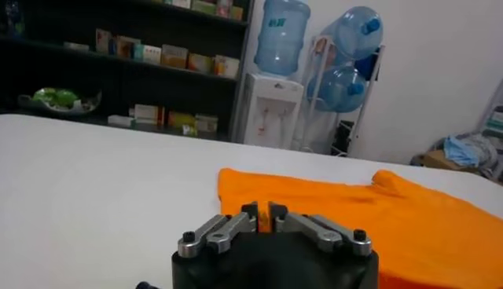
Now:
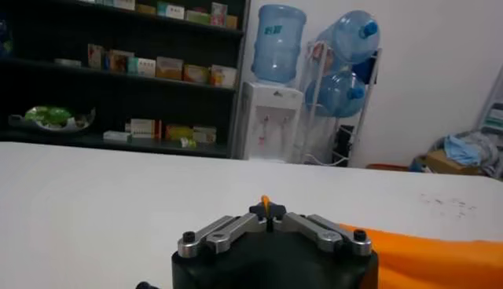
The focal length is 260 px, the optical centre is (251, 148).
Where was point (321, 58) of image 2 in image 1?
[324, 53]
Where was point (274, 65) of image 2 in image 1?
[277, 57]
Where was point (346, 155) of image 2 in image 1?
[345, 151]
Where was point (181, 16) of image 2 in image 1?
[188, 6]
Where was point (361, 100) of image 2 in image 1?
[362, 96]
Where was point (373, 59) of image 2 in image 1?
[375, 56]
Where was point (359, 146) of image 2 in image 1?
[358, 142]
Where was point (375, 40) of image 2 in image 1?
[377, 36]
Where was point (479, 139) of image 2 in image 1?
[479, 141]
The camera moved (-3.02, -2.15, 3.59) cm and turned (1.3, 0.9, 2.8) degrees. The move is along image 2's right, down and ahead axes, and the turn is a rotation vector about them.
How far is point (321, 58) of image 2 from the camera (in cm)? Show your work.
Same point in image 1: (324, 53)
Lens distortion: small
Corrected for the turn = (324, 53) rotated by (-1.3, -0.9, -2.8) degrees = (315, 57)
Disparity in x = 315 − 321 = -6 px, too small to triangulate
Depth ≈ 144.5 cm
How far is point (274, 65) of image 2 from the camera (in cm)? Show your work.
Same point in image 1: (277, 57)
Lens distortion: small
Corrected for the turn = (277, 57) rotated by (-1.3, -0.9, -2.8) degrees = (268, 63)
Disparity in x = 268 − 274 = -6 px, too small to triangulate
Depth ≈ 143.5 cm
